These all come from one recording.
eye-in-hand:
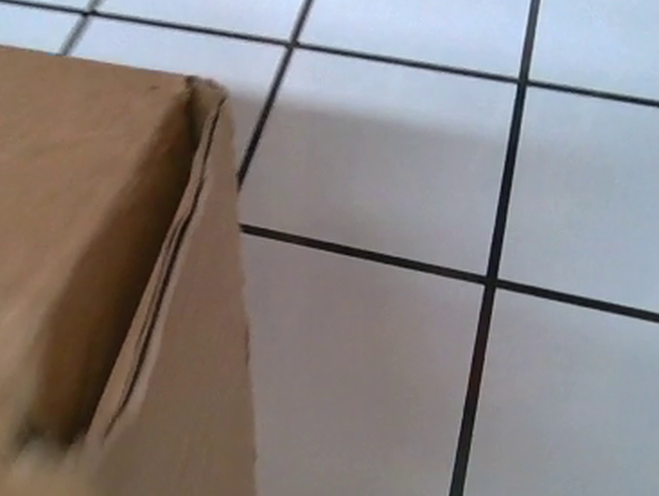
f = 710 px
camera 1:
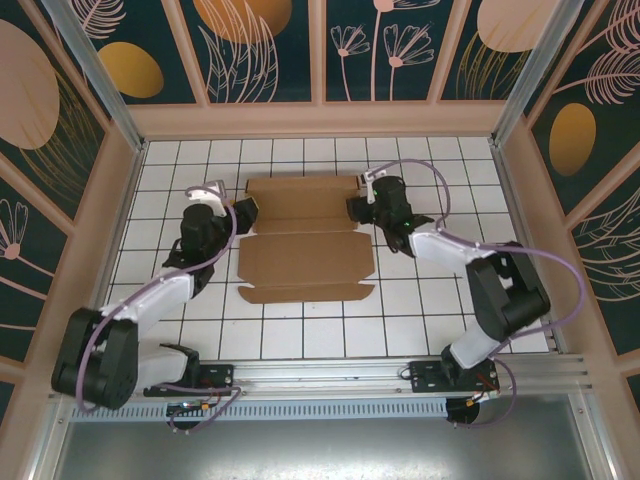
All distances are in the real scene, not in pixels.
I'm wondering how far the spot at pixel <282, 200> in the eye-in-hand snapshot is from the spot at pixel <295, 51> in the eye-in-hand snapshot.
approx. 82mm
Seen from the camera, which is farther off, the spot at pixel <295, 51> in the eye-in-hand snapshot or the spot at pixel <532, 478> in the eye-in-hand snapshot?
the spot at pixel <295, 51> in the eye-in-hand snapshot
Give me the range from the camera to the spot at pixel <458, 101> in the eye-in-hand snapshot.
approx. 304mm
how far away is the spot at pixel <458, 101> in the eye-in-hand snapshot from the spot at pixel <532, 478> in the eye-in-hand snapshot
approx. 156mm
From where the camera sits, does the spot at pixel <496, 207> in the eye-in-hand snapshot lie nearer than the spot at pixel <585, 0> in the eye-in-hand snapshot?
yes
